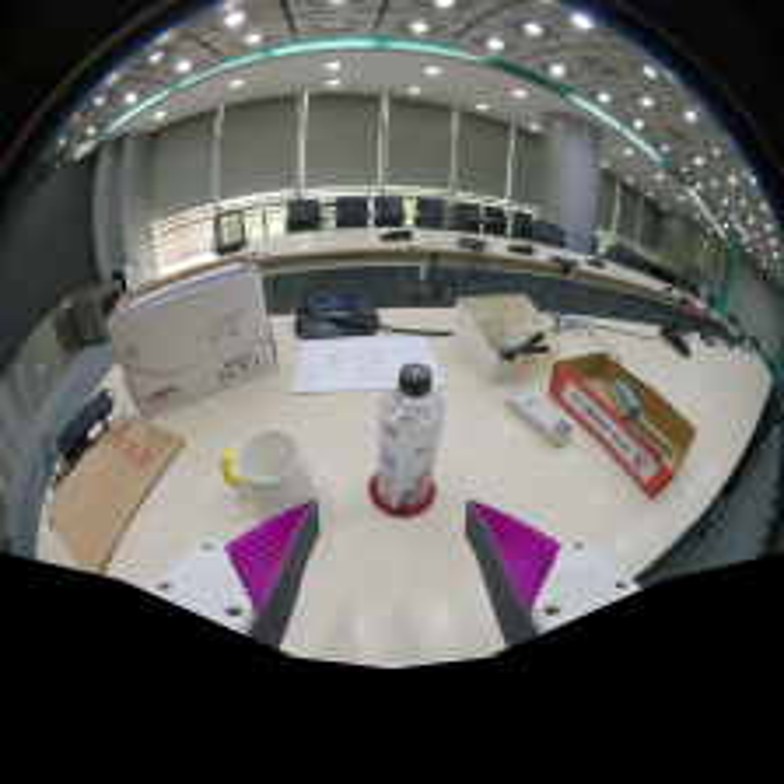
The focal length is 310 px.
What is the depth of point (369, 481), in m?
0.406
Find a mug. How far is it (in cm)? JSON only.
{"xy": [274, 484], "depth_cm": 30.3}
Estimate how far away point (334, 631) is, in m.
0.239
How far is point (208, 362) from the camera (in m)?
0.498
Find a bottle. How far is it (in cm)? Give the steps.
Pixel: (411, 414)
Edge pixels: (379, 437), (439, 437)
Span in pixels = 439 - 379 = 60 px
Physical span ≈ 5.9 cm
Depth = focal length × physical span / span in pixels = 310 × 5.9 / 60 = 30.5 cm
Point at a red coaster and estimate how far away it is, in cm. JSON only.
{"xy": [376, 498], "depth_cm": 38.5}
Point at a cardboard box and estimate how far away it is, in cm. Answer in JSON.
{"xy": [484, 323], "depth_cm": 65.1}
